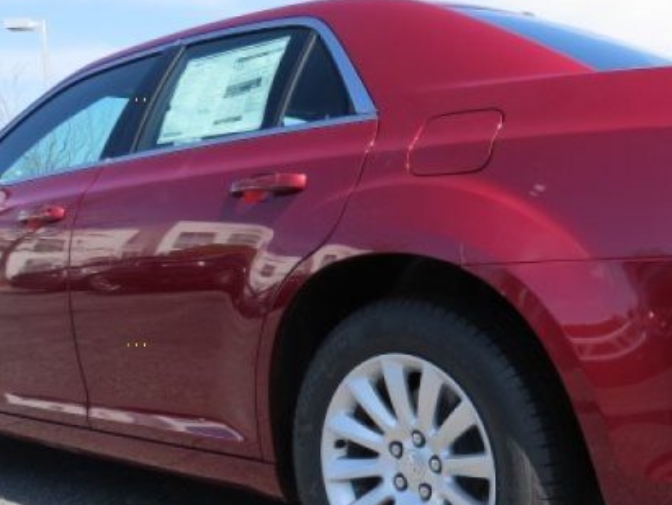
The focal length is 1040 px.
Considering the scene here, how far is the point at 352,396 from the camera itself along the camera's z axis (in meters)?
2.67

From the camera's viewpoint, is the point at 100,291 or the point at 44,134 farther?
the point at 44,134

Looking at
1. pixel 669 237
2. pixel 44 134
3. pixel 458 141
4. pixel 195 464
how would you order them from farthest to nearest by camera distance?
1. pixel 44 134
2. pixel 195 464
3. pixel 458 141
4. pixel 669 237

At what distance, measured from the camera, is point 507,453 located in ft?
7.60

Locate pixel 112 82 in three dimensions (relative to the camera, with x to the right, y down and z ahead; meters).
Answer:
(-0.82, -0.63, 3.96)

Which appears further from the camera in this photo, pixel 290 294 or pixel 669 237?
pixel 290 294

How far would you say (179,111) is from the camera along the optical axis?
11.5ft

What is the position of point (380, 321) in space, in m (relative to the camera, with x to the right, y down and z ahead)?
(0.11, 0.17, 2.60)

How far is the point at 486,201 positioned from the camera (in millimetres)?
2381

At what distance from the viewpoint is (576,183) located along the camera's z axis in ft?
7.37

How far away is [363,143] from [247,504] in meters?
1.70

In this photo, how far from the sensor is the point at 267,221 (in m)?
2.89

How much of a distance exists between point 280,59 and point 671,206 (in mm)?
1484

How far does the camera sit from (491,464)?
2365 mm

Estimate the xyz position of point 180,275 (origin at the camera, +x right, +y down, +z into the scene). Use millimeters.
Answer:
(-450, 67, 3114)

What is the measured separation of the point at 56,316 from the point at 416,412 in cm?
159

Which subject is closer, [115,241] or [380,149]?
[380,149]

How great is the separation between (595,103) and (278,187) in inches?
37.3

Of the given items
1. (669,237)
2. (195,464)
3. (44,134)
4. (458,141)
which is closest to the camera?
(669,237)

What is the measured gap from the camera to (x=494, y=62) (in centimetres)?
265

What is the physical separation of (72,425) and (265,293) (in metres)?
1.17

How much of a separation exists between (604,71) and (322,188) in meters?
0.79

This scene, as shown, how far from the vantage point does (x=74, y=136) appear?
4.02 meters
